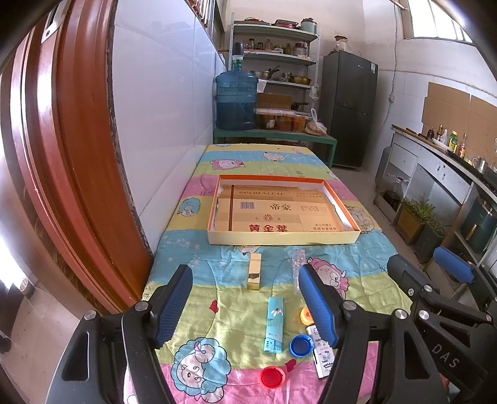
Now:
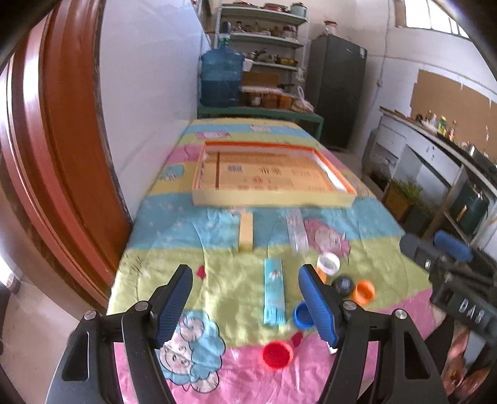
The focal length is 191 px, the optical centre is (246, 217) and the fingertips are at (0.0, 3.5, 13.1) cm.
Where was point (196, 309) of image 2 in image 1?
[209, 337]
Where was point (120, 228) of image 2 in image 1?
[143, 262]
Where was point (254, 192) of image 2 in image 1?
[264, 233]
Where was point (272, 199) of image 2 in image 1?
[280, 239]
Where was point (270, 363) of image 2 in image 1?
[266, 383]
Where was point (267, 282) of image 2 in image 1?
[270, 317]
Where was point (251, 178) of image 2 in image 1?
[262, 216]
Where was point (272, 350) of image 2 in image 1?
[268, 373]
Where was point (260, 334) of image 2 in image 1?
[260, 360]
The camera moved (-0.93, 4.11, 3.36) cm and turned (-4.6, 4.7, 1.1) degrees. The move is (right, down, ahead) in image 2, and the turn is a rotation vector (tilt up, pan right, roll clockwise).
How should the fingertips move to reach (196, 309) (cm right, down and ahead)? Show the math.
Match in image 1: (209, 337)
Lens distortion: too large to triangulate
Estimated depth ≈ 18.0 cm
Right of the camera ≈ -5.2 cm
Down from the camera ≈ 9.7 cm
Offset = (right, down, depth) − fingertips = (-5.2, 9.7, 18.0) − (0.0, 3.5, 13.1) = (-5.2, 6.2, 4.9) cm
Between the fingers? no
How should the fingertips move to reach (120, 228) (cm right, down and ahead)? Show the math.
Match in image 1: (143, 262)
Lens distortion: too large to triangulate
Estimated depth ≈ 23.9 cm
Right of the camera ≈ -18.6 cm
Down from the camera ≈ 1.8 cm
Offset = (right, down, depth) − fingertips = (-18.6, 1.8, 23.9) − (0.0, 3.5, 13.1) = (-18.6, -1.7, 10.8) cm
Between the fingers? no
